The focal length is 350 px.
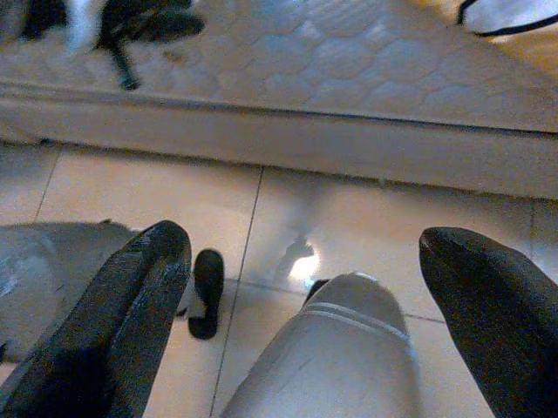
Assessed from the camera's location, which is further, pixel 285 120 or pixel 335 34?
pixel 285 120

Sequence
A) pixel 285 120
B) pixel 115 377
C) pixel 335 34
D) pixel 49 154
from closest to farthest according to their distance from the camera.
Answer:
1. pixel 115 377
2. pixel 335 34
3. pixel 285 120
4. pixel 49 154

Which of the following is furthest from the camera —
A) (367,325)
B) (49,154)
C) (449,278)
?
(49,154)

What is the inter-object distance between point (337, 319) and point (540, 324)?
0.128 metres

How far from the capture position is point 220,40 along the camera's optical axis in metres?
0.403

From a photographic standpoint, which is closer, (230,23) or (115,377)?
(115,377)

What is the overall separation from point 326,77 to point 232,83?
0.131m

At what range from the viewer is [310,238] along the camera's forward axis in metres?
0.707

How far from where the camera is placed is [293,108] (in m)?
0.509

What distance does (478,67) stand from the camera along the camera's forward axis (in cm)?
36.6

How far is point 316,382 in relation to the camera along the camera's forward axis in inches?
5.22

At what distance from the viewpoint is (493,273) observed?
0.234ft

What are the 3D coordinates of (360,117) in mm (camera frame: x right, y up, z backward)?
(117, 127, -504)

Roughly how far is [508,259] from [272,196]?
2.212 feet

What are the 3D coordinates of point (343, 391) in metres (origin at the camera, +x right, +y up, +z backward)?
(0.024, -0.068, -0.130)

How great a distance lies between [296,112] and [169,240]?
0.462 m

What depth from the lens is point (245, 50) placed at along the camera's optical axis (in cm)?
41.1

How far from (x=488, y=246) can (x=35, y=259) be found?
0.760 feet

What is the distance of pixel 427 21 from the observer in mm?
322

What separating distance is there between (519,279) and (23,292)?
24.0 centimetres

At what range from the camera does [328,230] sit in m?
0.704

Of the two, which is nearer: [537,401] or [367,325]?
[537,401]

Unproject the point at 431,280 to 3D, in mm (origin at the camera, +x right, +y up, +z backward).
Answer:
(42, -21, -98)
